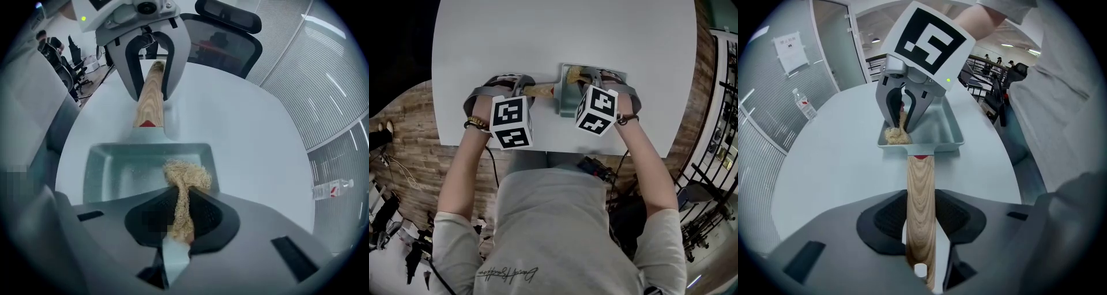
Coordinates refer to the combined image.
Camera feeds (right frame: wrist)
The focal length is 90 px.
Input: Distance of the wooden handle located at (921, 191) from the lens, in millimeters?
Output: About 100 millimeters
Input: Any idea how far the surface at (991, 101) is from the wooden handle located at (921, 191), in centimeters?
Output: About 166 centimeters
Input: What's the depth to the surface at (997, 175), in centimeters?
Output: About 14 centimeters
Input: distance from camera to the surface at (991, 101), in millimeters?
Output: About 1042 millimeters
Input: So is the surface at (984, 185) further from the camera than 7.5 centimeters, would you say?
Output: Yes
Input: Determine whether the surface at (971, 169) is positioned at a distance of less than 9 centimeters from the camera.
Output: No
